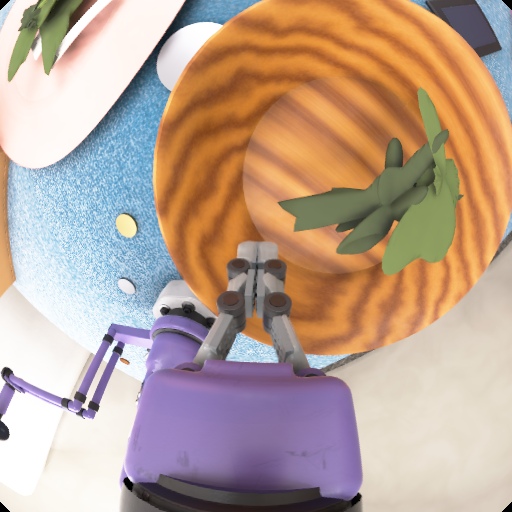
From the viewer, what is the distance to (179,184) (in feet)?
0.571

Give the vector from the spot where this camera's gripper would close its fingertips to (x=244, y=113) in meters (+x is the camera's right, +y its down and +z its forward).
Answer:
(-0.013, -0.156, 0.061)

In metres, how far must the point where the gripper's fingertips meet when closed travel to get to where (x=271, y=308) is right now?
0.045

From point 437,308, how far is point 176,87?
1.323 ft

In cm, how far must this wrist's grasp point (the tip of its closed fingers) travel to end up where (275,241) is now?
18.5

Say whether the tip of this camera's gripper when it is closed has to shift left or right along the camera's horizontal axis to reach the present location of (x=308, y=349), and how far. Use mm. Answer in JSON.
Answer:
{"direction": "right", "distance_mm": 72}

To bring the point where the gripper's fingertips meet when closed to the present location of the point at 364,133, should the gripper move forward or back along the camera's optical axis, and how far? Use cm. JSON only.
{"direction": "forward", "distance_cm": 8.5}

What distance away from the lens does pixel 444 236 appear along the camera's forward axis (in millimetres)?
168

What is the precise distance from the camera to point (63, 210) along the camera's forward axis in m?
0.305

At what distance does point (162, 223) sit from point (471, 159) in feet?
1.246

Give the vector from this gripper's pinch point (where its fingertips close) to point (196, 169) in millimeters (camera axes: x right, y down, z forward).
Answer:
(-59, -89, 61)

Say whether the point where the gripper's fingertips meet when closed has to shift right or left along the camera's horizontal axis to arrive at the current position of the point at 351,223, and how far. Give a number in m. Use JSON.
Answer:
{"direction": "right", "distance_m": 0.102}

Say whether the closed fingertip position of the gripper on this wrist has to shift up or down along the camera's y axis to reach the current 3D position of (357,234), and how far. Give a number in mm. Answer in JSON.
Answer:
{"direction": "up", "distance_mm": 26}

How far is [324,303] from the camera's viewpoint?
0.317 m

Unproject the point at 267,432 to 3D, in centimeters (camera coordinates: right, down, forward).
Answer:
(0.3, 4.2, 3.9)

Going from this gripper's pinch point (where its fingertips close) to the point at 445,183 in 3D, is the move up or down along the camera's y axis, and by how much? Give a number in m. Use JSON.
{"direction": "up", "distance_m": 0.078}

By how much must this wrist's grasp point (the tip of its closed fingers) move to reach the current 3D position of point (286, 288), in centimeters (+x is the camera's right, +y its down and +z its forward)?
(4.4, 4.3, 18.1)

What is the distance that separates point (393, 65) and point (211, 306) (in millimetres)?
346

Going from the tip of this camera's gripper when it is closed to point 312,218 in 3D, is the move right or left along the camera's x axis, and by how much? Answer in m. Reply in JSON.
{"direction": "right", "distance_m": 0.056}

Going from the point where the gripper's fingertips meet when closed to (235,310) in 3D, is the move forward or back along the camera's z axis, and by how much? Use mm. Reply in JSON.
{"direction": "back", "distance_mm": 41}
